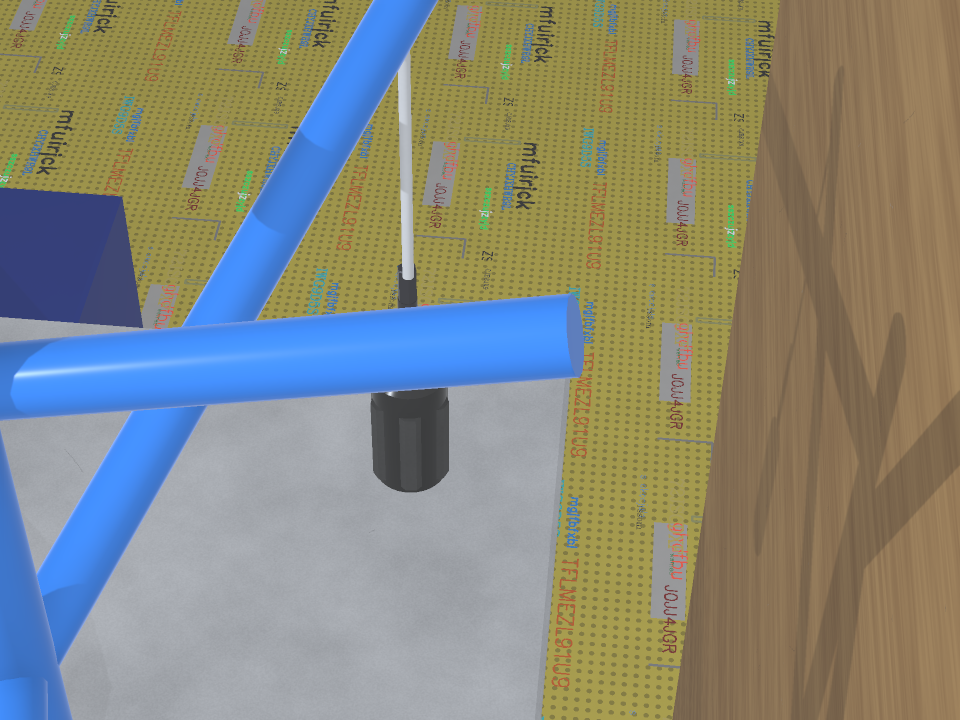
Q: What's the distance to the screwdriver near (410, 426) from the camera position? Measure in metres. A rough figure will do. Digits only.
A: 0.5
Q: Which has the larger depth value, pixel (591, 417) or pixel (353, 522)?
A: pixel (591, 417)
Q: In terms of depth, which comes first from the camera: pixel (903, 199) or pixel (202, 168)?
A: pixel (903, 199)
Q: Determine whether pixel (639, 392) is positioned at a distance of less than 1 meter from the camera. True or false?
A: False.
